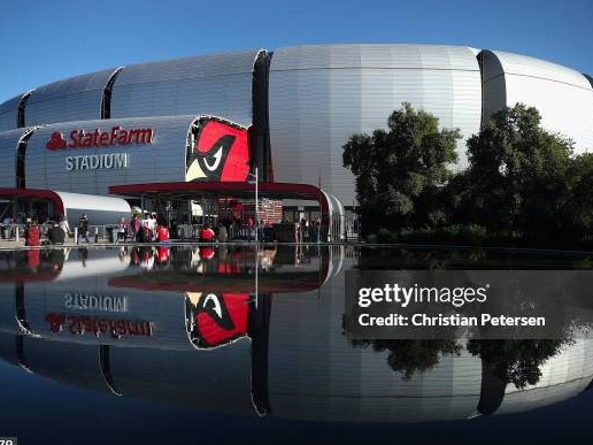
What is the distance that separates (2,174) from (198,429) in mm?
68065

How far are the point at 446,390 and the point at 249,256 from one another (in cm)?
1858

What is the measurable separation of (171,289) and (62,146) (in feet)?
172

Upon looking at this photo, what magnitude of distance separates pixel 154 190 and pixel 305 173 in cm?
2668

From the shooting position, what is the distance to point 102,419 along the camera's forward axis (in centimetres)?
365

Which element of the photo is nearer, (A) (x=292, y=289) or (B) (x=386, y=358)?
(B) (x=386, y=358)

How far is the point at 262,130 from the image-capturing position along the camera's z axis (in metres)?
68.6

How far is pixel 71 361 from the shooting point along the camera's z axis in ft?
17.2

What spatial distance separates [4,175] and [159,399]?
6714cm

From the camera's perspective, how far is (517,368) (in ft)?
16.7

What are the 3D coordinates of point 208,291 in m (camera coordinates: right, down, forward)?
(-1.83, 1.43, 10.77)

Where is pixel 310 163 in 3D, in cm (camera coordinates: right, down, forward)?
(182, -748, 6664)

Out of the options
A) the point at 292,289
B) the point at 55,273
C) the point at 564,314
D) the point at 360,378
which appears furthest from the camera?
the point at 55,273

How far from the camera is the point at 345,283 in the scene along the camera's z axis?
12.5 m

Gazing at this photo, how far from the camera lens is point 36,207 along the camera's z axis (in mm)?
59327

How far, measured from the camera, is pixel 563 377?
494cm

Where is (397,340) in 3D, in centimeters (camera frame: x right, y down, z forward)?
(125, 147, 651)

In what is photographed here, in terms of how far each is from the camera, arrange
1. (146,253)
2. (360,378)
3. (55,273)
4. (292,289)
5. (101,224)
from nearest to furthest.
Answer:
1. (360,378)
2. (292,289)
3. (55,273)
4. (146,253)
5. (101,224)

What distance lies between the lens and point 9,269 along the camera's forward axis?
15849mm

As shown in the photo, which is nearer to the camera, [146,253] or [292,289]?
[292,289]

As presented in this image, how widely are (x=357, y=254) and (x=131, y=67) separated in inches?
2399

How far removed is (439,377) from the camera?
4.83 meters
